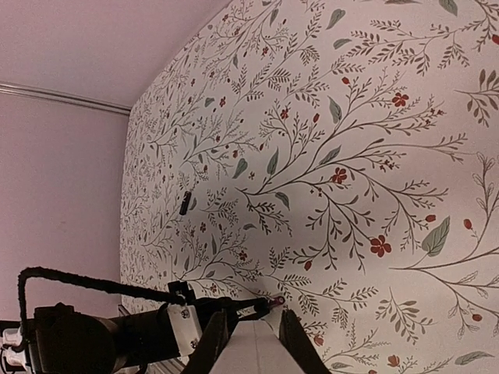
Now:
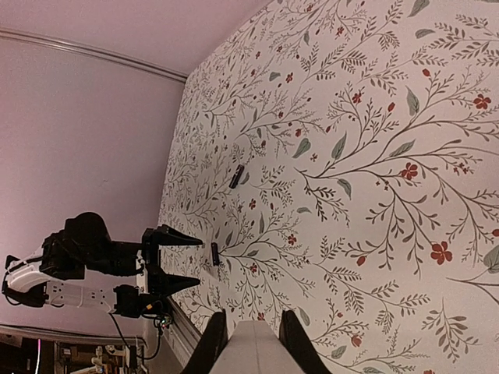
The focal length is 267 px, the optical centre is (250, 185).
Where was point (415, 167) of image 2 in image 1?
[343, 171]
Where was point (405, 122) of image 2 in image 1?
[330, 130]
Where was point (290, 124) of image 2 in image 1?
[227, 146]
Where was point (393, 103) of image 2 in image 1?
[317, 114]
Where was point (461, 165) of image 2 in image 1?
[386, 162]
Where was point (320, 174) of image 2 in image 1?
[259, 190]
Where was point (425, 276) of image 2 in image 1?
[369, 269]
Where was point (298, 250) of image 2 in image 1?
[250, 265]
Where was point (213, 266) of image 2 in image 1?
hidden
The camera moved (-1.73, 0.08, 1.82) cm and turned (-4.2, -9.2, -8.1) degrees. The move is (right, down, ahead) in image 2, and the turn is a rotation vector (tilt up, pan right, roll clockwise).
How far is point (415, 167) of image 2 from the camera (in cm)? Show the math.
Match in image 1: (343, 171)
Lens distortion: too large to triangulate
Depth by eye ≈ 20.0 cm
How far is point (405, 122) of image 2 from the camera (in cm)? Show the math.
Match in image 1: (330, 130)
Lens distortion: too large to triangulate
Depth by eye ≈ 21.3 cm
